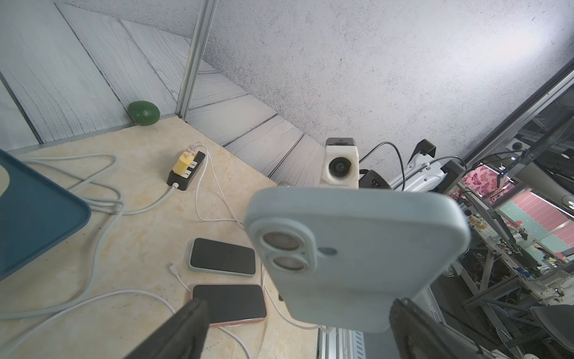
Question: Can you estimate how far the pink-cased phone located at (229,303) is from the teal-cased phone located at (222,257)?
Answer: 9.4 cm

Question: Report the longest visible dimension of the teal-cased phone located at (222,257).
Answer: 15.0 cm

Question: distance camera the teal-cased phone located at (222,257)
Answer: 44.1 cm

